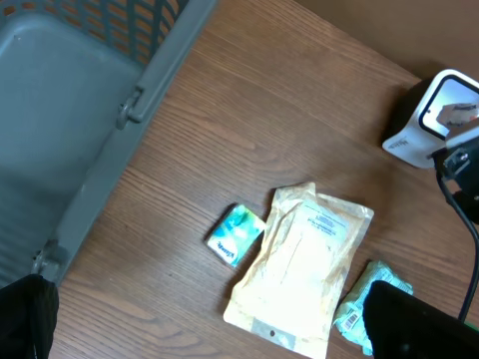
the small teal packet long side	73 mm
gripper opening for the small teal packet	50 mm
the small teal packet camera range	440 mm
